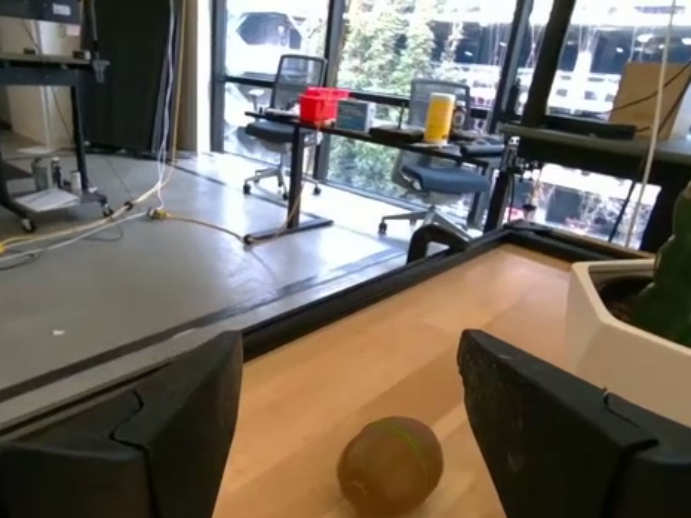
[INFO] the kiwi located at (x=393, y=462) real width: 0.063 m.
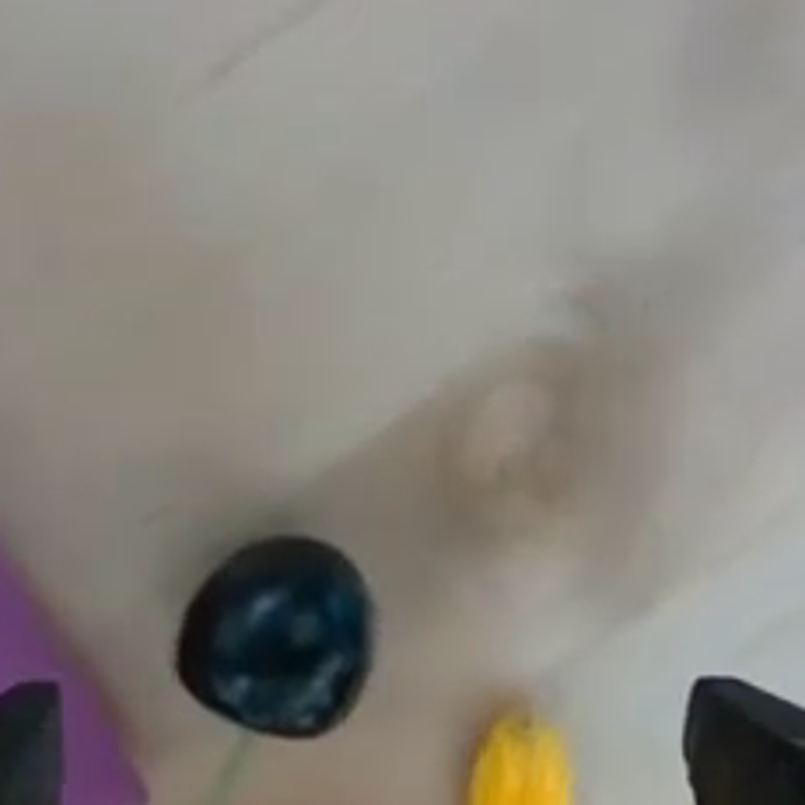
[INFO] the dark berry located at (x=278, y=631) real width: 0.024 m.
